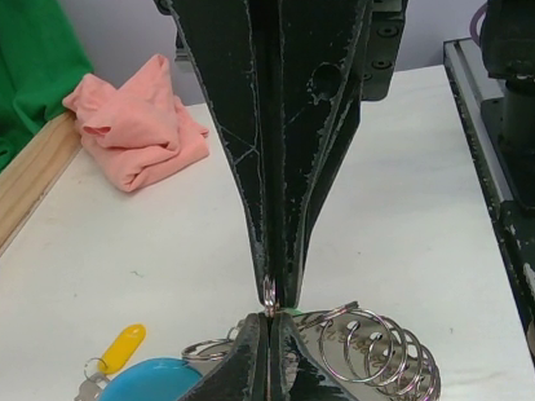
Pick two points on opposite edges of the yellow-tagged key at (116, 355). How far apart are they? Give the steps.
Physical span ≈ 4.6 cm
Edge pixels: (103, 372), (141, 325)
Span in pixels = √((141 − 103)² + (372 − 325)²) = 60 px
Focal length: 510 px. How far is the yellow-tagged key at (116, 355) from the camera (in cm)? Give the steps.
Depth = focal length × physical span / span in pixels = 510 × 4.6 / 60 = 39.1 cm
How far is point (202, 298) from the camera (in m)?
0.410
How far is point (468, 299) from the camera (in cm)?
35.0
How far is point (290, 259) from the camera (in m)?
0.158
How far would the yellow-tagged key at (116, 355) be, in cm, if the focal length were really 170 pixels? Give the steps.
Depth = focal length × physical span / span in pixels = 170 × 4.6 / 60 = 13.0 cm
